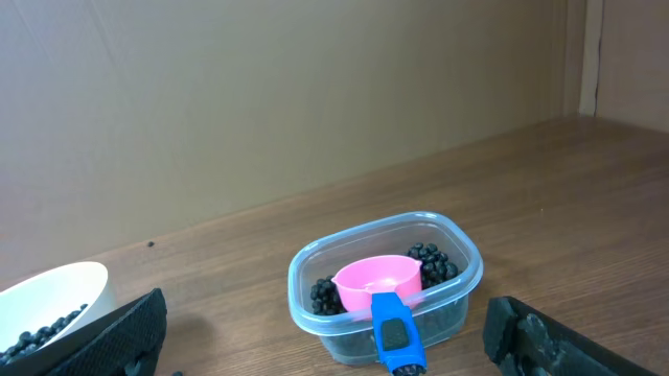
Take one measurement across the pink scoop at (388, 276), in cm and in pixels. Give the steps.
Physical size ≈ 7.4 cm
Edge pixels: (337, 291), (419, 268)
Size in the image = √((419 − 337)² + (291 − 268)²) = 85 px
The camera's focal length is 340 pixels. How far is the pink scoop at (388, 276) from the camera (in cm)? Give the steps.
Distance = focal length × physical size / size in the image = 340 × 7.4 / 85 = 29.6 cm
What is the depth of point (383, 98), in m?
0.59
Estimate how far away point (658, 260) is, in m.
0.31
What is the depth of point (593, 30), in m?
0.58
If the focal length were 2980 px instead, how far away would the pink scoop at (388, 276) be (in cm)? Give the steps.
Distance = focal length × physical size / size in the image = 2980 × 7.4 / 85 = 259.4 cm
